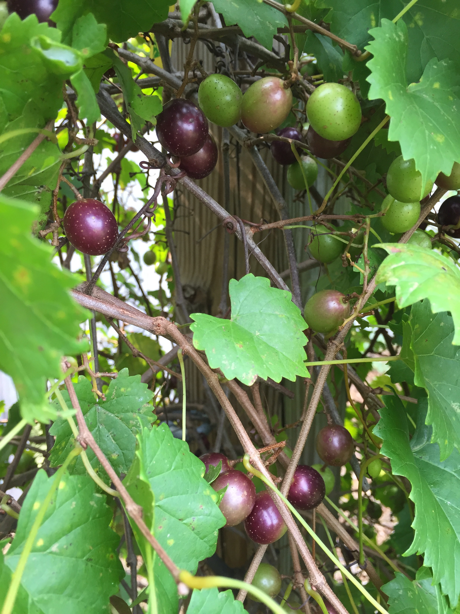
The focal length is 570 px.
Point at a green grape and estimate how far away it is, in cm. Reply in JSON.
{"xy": [334, 112], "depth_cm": 25.6}
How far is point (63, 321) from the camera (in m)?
0.146
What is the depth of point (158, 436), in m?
0.209
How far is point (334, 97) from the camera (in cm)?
25.5
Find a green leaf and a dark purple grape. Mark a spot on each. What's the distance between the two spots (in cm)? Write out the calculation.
Green leaf: at (254, 333), depth ≈ 24.4 cm
Dark purple grape: at (235, 496), depth ≈ 23.4 cm
Offset in the image plane ≈ 6.6 cm
Depth offset = 24.4 - 23.4 = 1.0 cm
Total distance = √(offset in the image plane² + depth offset²) = √(6.6² + 1.0²) = 6.7 cm
